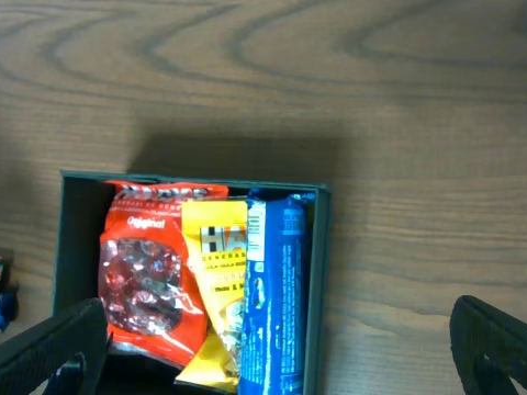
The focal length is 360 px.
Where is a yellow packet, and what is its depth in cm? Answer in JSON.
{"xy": [214, 219], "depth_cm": 27.5}
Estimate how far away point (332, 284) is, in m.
0.301
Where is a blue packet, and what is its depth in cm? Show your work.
Pixel: (278, 229)
Edges: (245, 293), (304, 295)
Apparent size = sqrt((304 - 245)^2 + (295 - 293)^2) = 59 px
Real size ≈ 4.0 cm
Distance from the camera = focal length * real size / apparent size = 360 * 4.0 / 59 = 24.4 cm
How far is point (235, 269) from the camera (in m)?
0.268
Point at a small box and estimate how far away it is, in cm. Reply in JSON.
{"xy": [136, 374], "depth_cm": 31.2}
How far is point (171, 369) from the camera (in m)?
0.316
